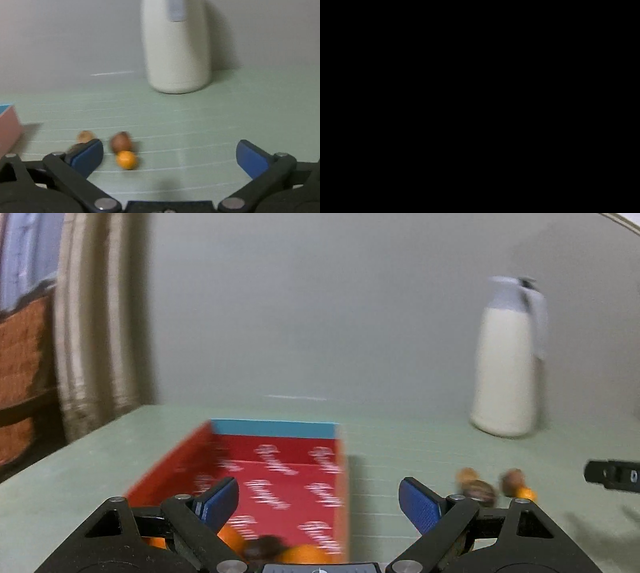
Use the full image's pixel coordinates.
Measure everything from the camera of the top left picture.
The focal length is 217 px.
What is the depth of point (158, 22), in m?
0.369
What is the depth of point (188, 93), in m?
0.415
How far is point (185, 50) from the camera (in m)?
0.382
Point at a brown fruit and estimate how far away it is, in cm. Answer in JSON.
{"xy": [121, 141], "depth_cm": 24.3}
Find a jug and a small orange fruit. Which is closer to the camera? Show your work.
Jug: at (176, 33), depth ≈ 36.8 cm
Small orange fruit: at (126, 159), depth ≈ 22.8 cm
Comparison: 22.8 < 36.8
Closer to the camera: small orange fruit
